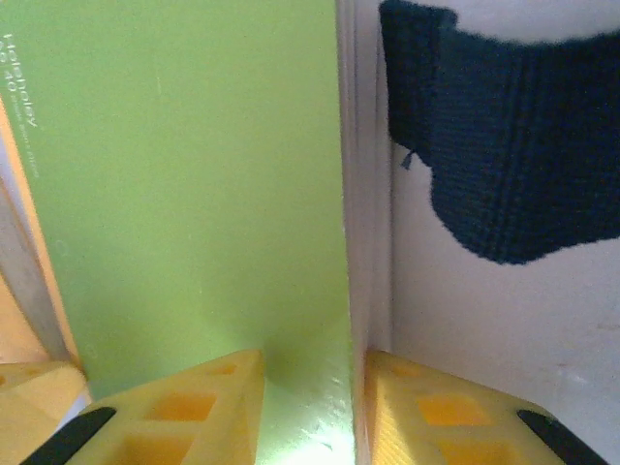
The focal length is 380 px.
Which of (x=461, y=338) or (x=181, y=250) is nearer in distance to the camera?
(x=461, y=338)

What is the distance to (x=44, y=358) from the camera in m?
0.18

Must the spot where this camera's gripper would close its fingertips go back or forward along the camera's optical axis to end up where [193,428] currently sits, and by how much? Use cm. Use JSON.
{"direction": "back", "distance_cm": 3.5}

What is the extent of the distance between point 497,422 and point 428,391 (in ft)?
0.04

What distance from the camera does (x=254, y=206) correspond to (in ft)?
0.30

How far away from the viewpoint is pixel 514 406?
6.5 centimetres

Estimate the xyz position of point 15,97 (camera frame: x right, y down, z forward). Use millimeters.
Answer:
(-94, -44, 121)

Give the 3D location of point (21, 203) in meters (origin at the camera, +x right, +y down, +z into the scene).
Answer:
(-0.119, -0.012, 0.156)

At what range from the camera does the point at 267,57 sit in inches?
2.80

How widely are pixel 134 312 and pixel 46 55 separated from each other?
86 mm

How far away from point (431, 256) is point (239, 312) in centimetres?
5.6

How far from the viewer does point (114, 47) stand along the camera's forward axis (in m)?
0.10

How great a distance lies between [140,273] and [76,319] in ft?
0.17

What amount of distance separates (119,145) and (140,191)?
0.01 metres

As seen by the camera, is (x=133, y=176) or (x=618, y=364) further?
(x=133, y=176)

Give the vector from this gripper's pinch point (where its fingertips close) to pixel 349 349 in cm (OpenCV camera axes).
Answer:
(0.8, -0.7, -0.7)

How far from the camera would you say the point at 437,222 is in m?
0.08

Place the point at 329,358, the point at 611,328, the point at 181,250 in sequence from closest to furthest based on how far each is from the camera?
the point at 611,328 < the point at 329,358 < the point at 181,250

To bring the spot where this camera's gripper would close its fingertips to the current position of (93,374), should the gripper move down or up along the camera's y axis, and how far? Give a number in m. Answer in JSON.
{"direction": "down", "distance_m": 0.028}

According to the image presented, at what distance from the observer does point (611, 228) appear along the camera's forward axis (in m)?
0.06

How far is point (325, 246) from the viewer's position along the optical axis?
0.08 meters

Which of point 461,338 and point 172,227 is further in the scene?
point 172,227

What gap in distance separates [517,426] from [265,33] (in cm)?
7.8

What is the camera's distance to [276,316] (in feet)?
0.33

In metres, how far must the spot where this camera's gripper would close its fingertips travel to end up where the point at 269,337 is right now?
0.02

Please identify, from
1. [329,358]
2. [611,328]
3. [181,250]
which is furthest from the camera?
[181,250]

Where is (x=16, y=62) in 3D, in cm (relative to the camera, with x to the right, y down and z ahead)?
(-8.8, -5.2, 11.5)
